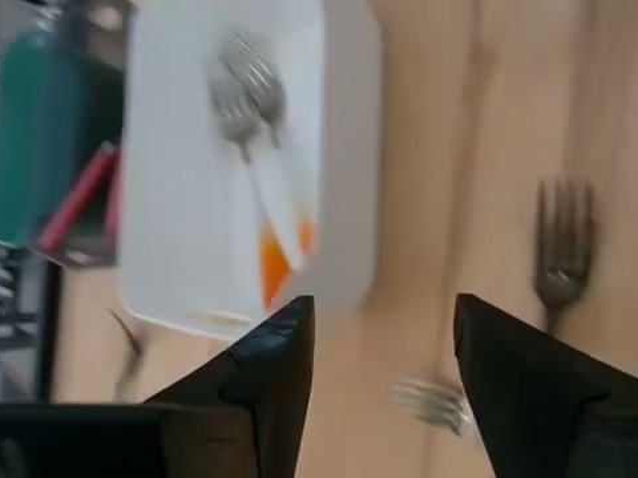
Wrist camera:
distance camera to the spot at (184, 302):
27.6 centimeters
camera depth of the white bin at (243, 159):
30.9 centimeters
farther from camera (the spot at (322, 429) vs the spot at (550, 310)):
The spot at (322, 429)
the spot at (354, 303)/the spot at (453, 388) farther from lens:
The spot at (354, 303)
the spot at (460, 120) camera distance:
21.6 centimeters
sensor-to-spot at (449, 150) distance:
21.9 centimeters
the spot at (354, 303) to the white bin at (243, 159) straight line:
13.4 centimeters
